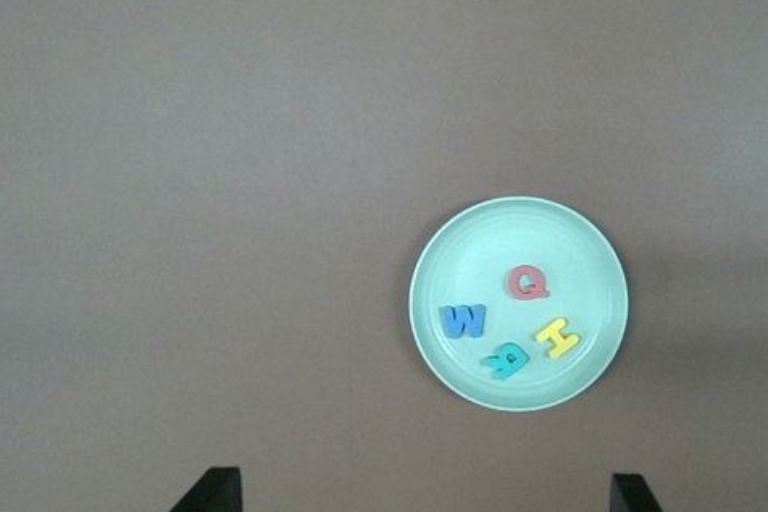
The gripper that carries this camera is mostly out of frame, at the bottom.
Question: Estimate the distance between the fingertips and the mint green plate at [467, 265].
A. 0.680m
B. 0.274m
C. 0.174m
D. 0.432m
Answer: D

